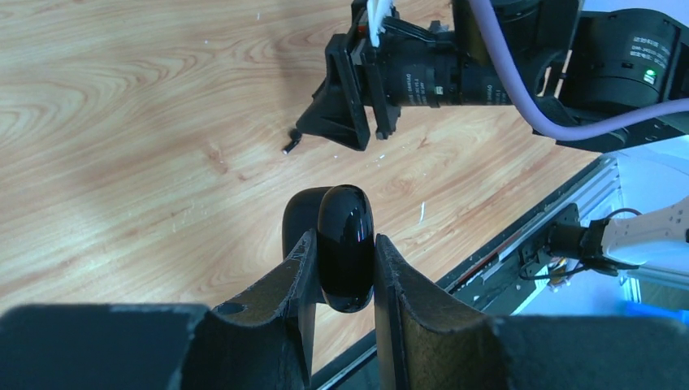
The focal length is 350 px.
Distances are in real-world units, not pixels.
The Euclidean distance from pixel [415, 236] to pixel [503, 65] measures 34.9 cm.
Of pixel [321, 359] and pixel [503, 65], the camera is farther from pixel [321, 359].
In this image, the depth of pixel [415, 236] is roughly 50.9 cm.
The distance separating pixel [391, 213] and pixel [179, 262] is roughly 26.6 cm.
